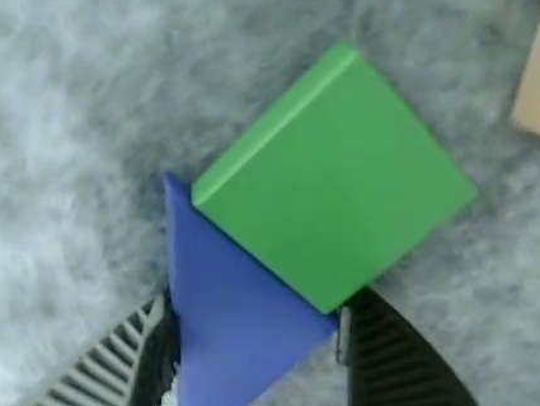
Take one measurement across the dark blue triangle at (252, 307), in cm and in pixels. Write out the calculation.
Physical size: about 2.6 cm
Opposite edges: (175, 313), (310, 304)
Size in pixels = sqrt((310 - 175)^2 + (313 - 304)^2) = 135 px
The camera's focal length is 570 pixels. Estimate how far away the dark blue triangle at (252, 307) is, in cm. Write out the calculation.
Depth = focal length * physical size / size in pixels = 570 * 2.6 / 135 = 11.0 cm
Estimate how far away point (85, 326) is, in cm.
11.8
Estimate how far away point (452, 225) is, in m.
0.106
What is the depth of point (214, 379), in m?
0.117
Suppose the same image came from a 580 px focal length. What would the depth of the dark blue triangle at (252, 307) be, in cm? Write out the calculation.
Depth = focal length * physical size / size in pixels = 580 * 2.6 / 135 = 11.2 cm
